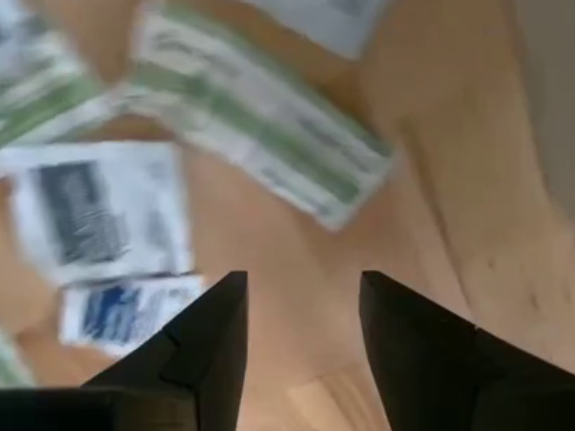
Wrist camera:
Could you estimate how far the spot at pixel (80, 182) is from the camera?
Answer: around 5.4 in
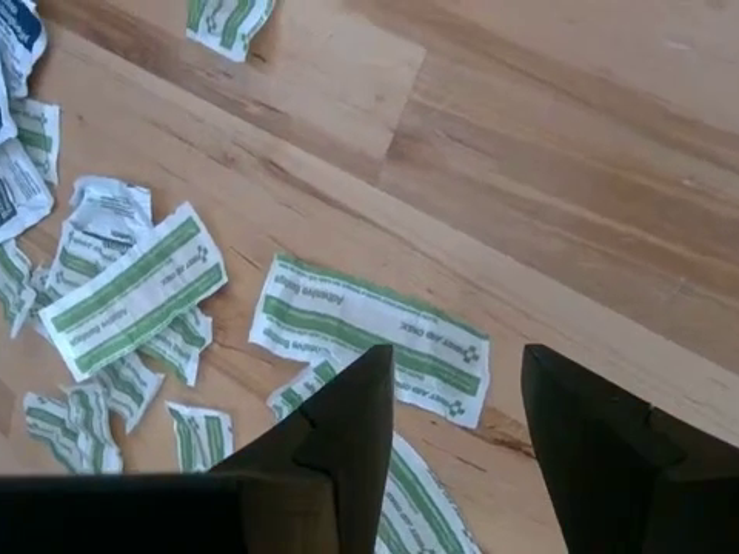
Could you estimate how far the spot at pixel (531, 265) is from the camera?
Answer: around 5.5 in
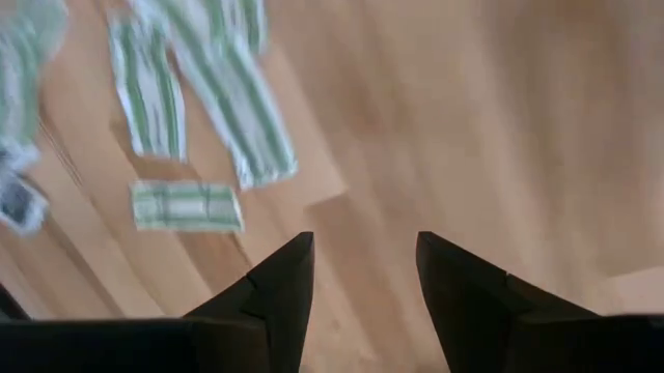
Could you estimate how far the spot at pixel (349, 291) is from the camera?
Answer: around 9.3 in
